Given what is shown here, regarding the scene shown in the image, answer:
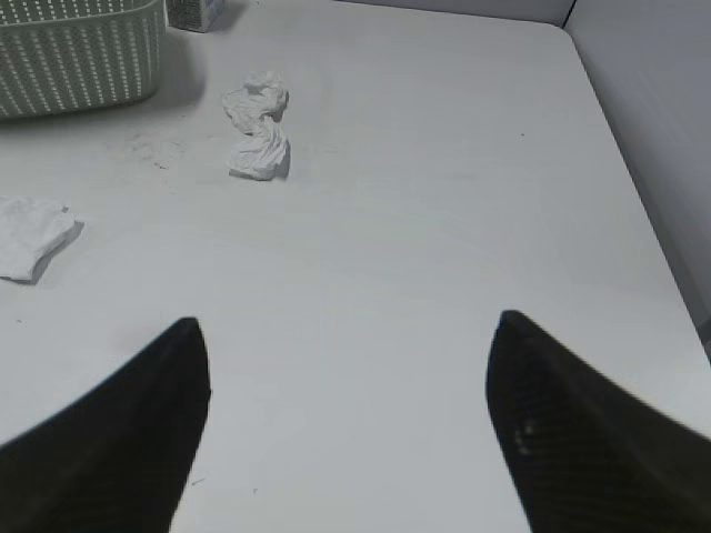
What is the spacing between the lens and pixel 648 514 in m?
0.063

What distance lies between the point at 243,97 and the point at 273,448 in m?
0.319

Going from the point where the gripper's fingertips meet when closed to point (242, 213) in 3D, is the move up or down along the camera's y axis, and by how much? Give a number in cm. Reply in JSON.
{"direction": "up", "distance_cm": 5.0}

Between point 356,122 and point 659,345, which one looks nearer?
point 659,345

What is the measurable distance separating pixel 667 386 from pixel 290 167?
0.317 meters

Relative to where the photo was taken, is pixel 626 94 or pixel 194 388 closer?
pixel 194 388

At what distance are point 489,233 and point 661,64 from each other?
0.736 feet

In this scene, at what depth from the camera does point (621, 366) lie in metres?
0.366

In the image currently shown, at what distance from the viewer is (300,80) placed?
0.529 metres

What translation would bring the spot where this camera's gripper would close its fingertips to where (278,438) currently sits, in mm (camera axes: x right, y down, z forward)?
(-44, 84, 192)

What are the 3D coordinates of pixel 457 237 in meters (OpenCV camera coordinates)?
(0.077, -0.007, 0.423)

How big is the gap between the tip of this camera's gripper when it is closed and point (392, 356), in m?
0.237

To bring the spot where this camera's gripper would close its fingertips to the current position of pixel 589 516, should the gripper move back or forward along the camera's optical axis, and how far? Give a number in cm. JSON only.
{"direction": "back", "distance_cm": 4.3}

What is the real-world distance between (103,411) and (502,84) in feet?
1.787

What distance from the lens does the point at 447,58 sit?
578mm

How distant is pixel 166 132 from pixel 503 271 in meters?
0.300

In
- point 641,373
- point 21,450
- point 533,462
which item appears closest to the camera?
point 21,450

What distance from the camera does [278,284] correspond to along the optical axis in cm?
37.8

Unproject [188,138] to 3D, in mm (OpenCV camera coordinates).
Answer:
(-143, -91, 461)

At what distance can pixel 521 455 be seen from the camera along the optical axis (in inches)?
4.12

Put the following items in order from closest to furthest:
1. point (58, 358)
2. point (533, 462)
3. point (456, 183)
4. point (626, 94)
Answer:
1. point (533, 462)
2. point (58, 358)
3. point (456, 183)
4. point (626, 94)

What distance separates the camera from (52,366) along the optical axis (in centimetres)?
32.6

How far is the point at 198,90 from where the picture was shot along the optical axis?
1.650 feet

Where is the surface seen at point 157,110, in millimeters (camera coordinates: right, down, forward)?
(-175, -119, 479)

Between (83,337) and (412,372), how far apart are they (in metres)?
0.206

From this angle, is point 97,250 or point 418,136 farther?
point 418,136

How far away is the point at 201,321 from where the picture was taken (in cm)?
35.5
